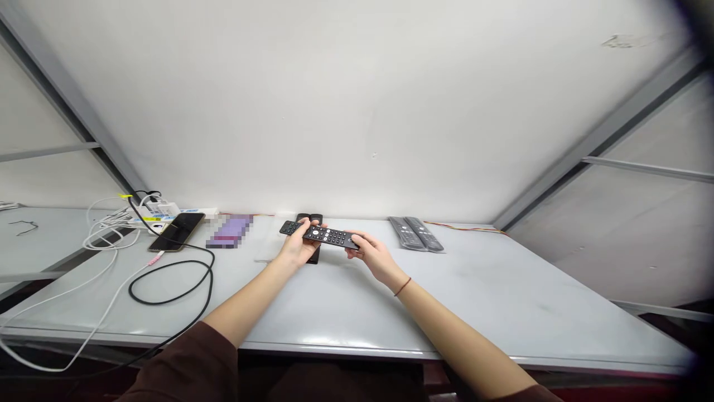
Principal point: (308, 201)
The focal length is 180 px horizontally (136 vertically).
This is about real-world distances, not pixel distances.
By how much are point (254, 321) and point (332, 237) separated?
21.4cm

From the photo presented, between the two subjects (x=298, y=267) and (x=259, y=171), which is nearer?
(x=298, y=267)

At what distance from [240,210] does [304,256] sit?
1.182 ft

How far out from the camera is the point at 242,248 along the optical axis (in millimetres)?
462

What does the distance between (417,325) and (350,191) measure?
428 millimetres

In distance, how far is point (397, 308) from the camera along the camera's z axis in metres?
0.305

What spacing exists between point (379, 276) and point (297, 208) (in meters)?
0.354

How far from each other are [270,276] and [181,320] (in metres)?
0.164

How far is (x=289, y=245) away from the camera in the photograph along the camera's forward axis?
341 mm

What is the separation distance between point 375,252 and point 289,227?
18.1 cm

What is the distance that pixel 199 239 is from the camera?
471 millimetres

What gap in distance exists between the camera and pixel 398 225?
1.733ft

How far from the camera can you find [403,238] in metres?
0.470

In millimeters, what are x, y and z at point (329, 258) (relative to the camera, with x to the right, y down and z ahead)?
(51, 181, 423)

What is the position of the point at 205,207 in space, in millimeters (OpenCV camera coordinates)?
(-343, 25, 592)

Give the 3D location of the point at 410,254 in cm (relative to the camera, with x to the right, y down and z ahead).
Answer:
(25.9, 17.5, 44.6)

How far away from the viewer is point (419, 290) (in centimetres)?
28.0

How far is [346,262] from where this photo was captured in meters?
0.419

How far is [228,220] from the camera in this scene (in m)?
0.548
